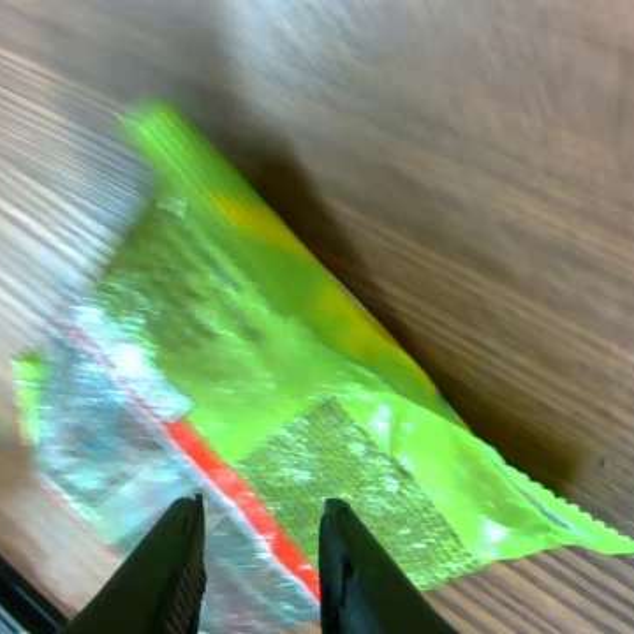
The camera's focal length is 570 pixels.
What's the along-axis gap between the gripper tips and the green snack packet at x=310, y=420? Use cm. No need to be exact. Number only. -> 4
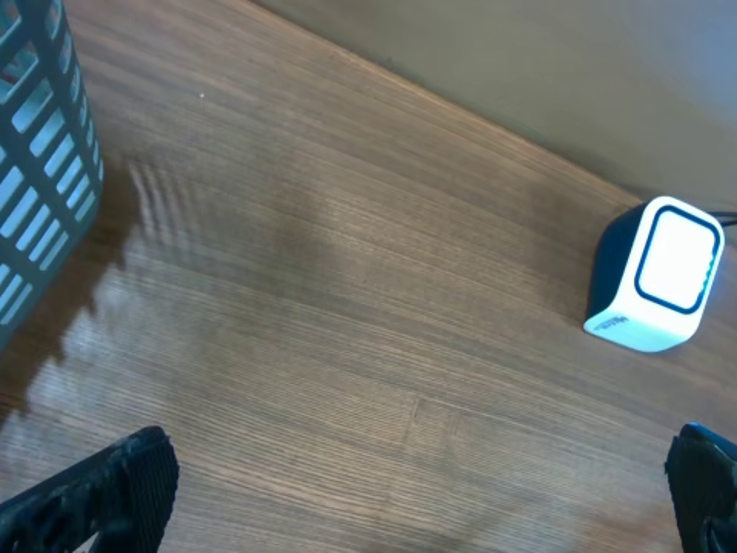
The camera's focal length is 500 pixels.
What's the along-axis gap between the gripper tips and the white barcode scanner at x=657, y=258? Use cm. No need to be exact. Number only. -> 32
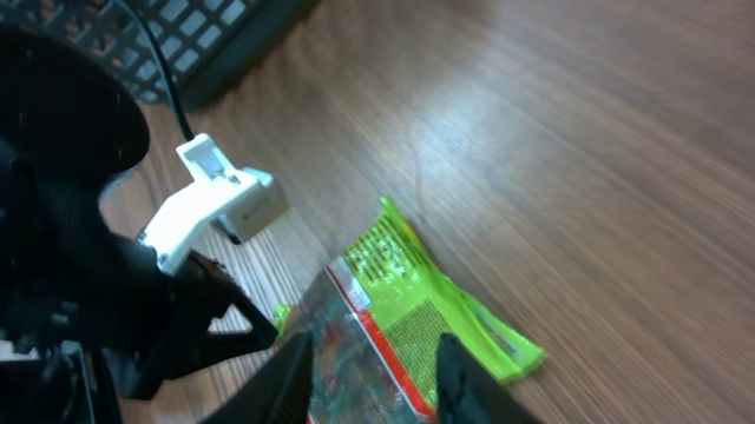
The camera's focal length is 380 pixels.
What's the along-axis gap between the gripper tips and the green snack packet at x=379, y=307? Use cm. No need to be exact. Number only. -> 13
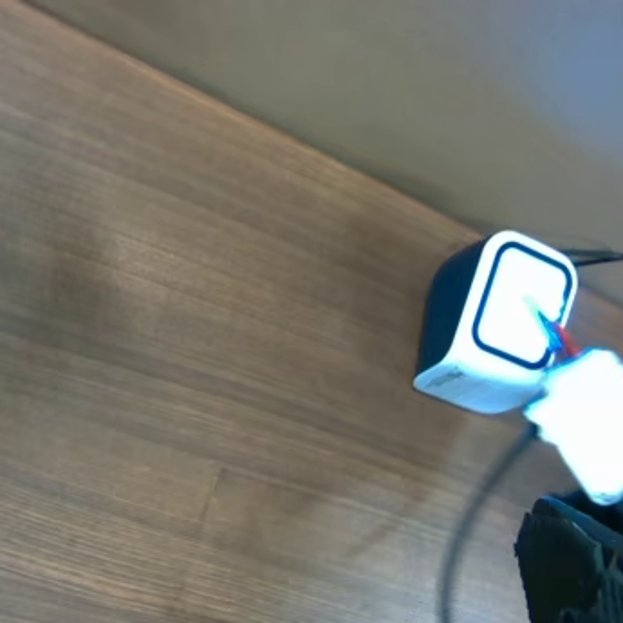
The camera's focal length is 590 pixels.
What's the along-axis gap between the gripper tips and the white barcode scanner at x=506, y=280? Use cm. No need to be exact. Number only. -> 33
